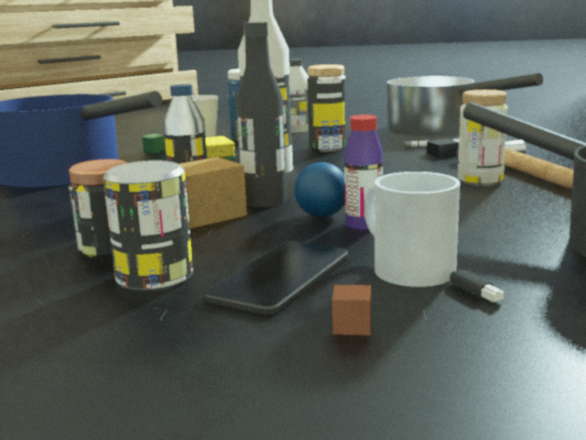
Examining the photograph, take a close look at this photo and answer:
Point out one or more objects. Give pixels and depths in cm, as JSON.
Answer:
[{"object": "can", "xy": [148, 225], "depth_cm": 61.7}, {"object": "ball", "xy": [320, 190], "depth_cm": 80.4}]

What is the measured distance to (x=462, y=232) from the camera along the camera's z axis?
771mm

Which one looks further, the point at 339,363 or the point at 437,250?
the point at 437,250

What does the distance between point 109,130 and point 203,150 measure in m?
0.243

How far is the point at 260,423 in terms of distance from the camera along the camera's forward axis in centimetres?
43.3

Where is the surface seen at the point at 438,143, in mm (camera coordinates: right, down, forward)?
(242, -127, 1139)

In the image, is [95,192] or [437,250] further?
[95,192]

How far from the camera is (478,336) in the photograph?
0.533m

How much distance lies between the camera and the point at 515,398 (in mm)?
450

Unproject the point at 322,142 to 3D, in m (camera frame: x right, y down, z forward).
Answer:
(0.052, -0.136, 1.201)

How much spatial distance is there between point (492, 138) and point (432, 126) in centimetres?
38.2

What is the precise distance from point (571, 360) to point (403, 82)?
3.325 feet

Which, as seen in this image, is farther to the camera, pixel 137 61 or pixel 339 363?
pixel 137 61

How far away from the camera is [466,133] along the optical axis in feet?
3.087

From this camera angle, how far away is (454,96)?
4.238 ft

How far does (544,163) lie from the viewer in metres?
0.966

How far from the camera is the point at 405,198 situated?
60.8 cm

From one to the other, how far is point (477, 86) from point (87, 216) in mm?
811
